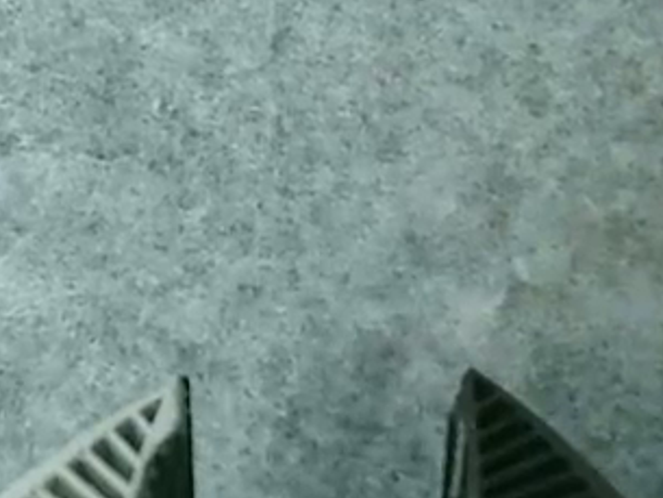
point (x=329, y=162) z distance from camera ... 17.0 cm
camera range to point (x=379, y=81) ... 17.4 cm
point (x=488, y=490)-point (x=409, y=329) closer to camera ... Point (x=488, y=490)
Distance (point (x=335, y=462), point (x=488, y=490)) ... 5.5 cm
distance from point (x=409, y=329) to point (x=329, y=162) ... 3.2 cm
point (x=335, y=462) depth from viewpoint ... 15.7 cm
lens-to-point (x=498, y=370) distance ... 16.1 cm
